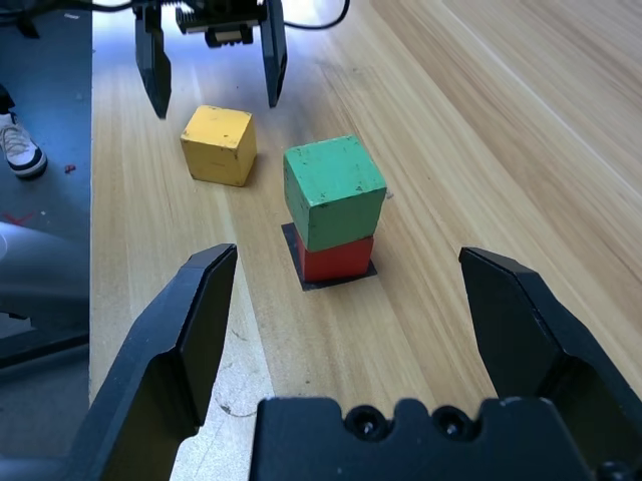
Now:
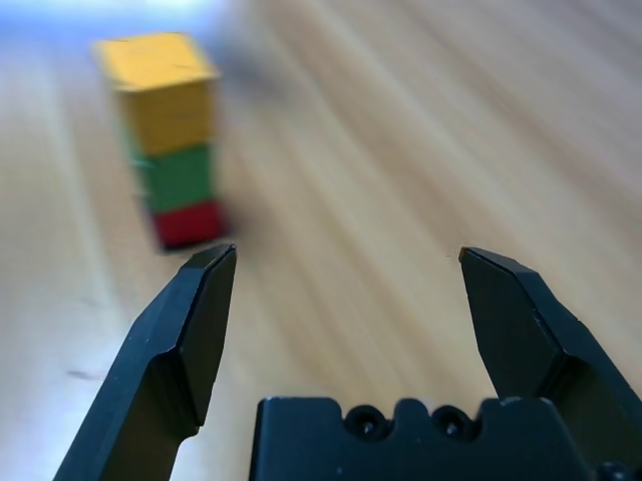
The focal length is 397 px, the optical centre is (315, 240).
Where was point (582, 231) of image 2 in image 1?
out of view
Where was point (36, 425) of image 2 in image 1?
[192, 459]
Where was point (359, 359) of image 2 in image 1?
hidden
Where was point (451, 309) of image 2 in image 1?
out of view
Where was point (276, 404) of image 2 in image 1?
on the gripper
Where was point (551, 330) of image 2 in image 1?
on the gripper
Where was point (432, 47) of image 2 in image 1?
[599, 62]
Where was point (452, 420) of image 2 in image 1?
on the gripper
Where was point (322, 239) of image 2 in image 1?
hidden
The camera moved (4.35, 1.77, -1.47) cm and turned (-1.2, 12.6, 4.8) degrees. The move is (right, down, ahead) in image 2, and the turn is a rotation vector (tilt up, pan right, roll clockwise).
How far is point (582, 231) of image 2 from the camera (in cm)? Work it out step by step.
In image 1: out of view, so can't triangulate
Depth ~ 31.7 cm
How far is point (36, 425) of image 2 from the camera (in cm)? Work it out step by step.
In image 1: (192, 459)
Lens distortion: small
With the camera's turn undone = (192, 459) rotated by (1.2, -12.6, -4.8) degrees = (111, 482)
Parallax in x = 111 - 36 = 75 px
Pixels from centre = 111 - 315 = -204 px
Depth = (focal length * move right - pixels from centre * move ahead) / parallax = (397 * 4.35 - (-204) * (-1.47)) / 75 = (1726.95 - 299.88) / 75 = 1427.07 / 75 = 19.0 cm
